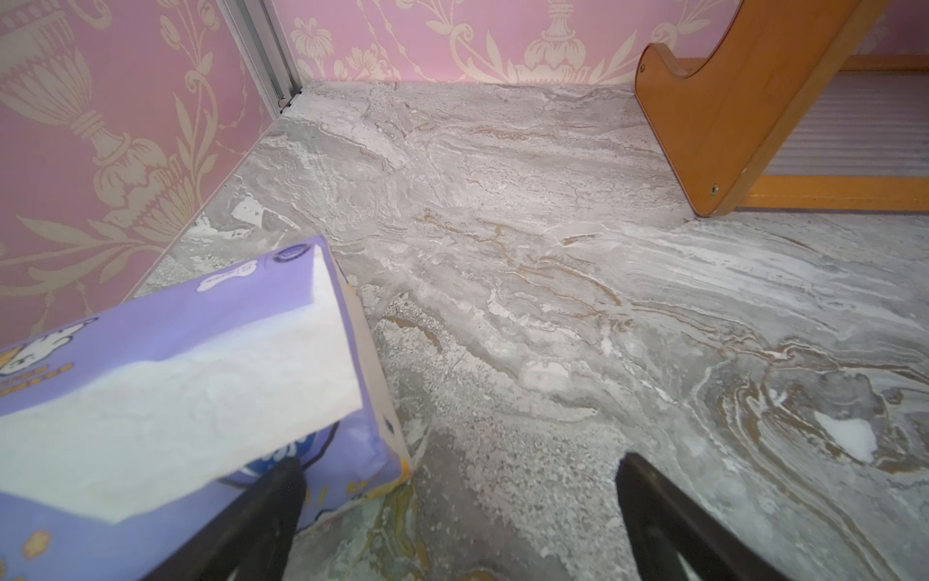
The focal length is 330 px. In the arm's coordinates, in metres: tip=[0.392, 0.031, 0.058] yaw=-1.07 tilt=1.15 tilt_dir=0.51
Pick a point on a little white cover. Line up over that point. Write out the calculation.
Little white cover: pixel (162, 426)
Spot straight below the gripper: (463, 497)
Error right in the image ≈ -0.077 m
Error up in the image ≈ 0.006 m
Image right, in the arm's axes = (cos(yaw), sin(yaw)) = (cos(-1.07), sin(-1.07)) = (0.480, -0.877)
Image up, in the arm's axes = (-sin(yaw), cos(yaw)) = (0.877, 0.480)
Move = error right × image right + error up × image up = -0.077 × (0.480, -0.877) + 0.006 × (0.877, 0.480) = (-0.032, 0.070) m
Goal = tip + move = (0.392, 0.031) + (-0.032, 0.070) = (0.360, 0.101) m
Distance to move = √((-0.032)² + 0.070²) = 0.077 m
Lined up to begin with (within 0.02 m)? 0.077 ≥ 0.02, so no
